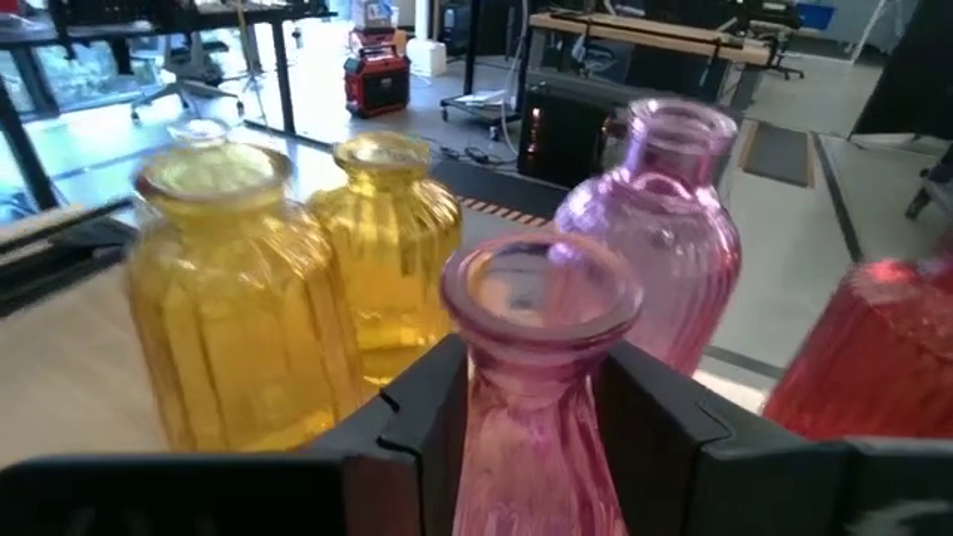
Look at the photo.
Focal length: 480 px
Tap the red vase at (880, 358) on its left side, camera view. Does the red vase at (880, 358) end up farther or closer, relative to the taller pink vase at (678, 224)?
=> Farther
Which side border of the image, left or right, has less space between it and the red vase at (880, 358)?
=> Right
